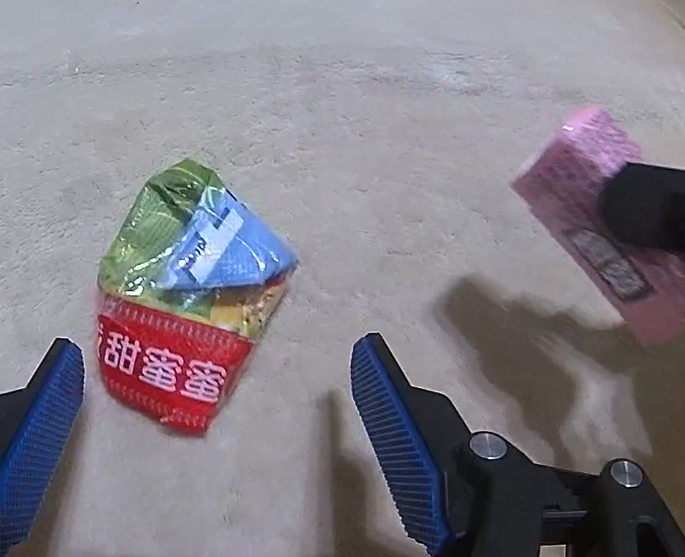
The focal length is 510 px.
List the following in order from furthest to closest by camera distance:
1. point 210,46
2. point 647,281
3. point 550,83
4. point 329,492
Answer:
point 550,83, point 210,46, point 329,492, point 647,281

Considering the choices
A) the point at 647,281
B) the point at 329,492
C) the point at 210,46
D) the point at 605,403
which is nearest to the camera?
the point at 647,281

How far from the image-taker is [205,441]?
12.9 cm

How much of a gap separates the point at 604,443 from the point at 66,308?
0.634ft

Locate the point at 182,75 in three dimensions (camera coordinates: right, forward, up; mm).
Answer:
(-63, 188, 83)

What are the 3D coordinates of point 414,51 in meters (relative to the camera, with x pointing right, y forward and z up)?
(0.042, 0.248, 0.116)

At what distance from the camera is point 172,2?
21.8 cm

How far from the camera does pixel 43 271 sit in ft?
0.436

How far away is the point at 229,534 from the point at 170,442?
1.17 inches

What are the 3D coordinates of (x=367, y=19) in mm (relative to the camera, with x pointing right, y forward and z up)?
(19, 255, 140)

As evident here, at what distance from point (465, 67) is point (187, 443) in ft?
0.754

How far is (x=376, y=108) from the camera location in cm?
21.4

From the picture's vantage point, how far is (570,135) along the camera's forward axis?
0.113 meters

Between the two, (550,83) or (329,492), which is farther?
(550,83)

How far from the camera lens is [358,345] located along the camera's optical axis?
119mm

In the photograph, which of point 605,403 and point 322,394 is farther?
point 605,403

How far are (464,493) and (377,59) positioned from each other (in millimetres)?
210

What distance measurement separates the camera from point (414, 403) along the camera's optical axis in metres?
0.096

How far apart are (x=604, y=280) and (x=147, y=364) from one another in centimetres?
11.9

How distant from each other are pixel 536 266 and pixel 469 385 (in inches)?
2.56

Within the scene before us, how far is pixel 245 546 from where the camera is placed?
11.8 centimetres

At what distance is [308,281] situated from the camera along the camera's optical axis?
0.162 meters

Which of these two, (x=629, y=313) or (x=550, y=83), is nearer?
(x=629, y=313)
